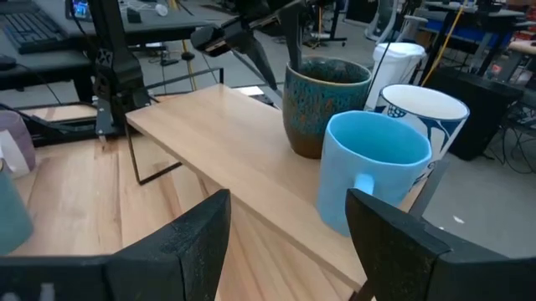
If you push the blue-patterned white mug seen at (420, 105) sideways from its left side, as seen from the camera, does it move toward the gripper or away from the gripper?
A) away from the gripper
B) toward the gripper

A) away from the gripper

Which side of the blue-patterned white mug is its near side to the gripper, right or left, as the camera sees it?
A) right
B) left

B) left

